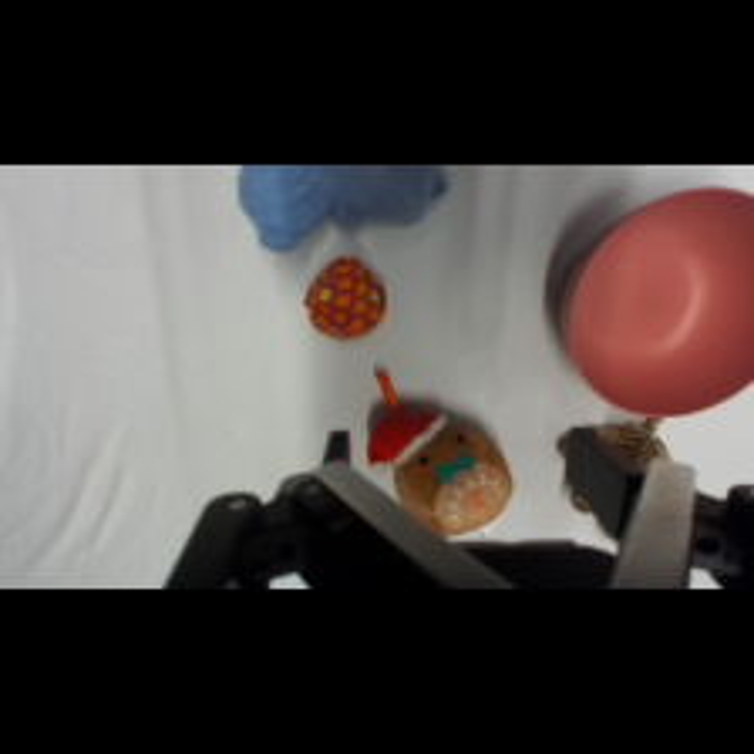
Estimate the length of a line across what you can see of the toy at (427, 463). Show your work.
True span ≈ 13.2 cm
Edges: (375, 430), (503, 511)
Span in pixels = sqrt((503 - 375)^2 + (511 - 430)^2) = 151 px
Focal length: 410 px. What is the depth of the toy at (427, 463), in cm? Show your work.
Distance from the camera = focal length * true span / span in pixels = 410 * 13.2 / 151 = 35.8 cm
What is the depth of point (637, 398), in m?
0.346
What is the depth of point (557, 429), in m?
0.405
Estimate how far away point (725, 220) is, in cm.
30.4
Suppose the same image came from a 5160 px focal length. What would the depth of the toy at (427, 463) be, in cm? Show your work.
Distance from the camera = focal length * true span / span in pixels = 5160 * 13.2 / 151 = 451.1 cm
